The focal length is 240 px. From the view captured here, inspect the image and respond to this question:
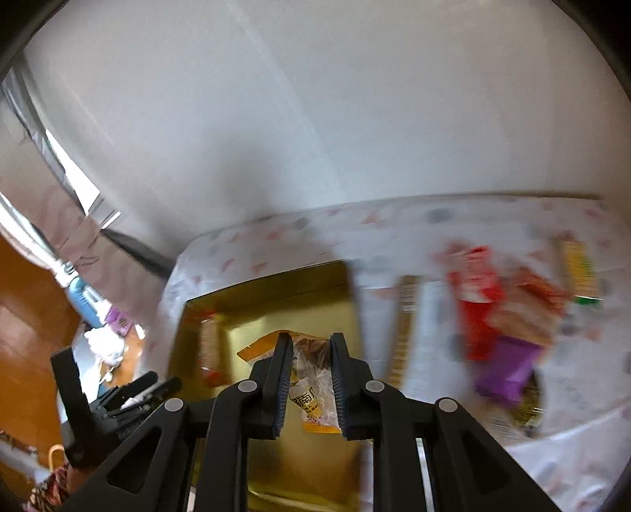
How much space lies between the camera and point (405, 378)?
7.90 inches

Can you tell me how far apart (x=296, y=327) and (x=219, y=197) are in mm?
307

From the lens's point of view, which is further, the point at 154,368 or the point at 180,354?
the point at 154,368

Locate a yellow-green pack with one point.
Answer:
[580, 272]

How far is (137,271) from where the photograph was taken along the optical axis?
49.2cm

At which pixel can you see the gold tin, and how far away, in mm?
[300, 311], 306 mm

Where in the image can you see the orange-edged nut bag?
(314, 398)

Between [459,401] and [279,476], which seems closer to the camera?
[459,401]

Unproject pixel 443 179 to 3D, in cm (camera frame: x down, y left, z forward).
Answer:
(-14.1, -19.5, 29.7)

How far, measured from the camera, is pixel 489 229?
0.822 ft

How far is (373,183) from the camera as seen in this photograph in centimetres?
34.2

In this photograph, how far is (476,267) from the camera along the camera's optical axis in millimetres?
219

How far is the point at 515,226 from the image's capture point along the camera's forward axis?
23.2cm

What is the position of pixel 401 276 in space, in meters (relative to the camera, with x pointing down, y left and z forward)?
(0.002, -0.109, 0.275)

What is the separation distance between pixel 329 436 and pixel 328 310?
0.489 feet

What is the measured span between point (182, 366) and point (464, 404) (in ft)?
1.168

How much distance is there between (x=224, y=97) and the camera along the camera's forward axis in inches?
10.07

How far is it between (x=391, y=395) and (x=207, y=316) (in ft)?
1.151

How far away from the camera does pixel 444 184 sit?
0.992 ft

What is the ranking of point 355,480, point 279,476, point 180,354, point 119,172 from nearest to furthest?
1. point 355,480
2. point 279,476
3. point 180,354
4. point 119,172
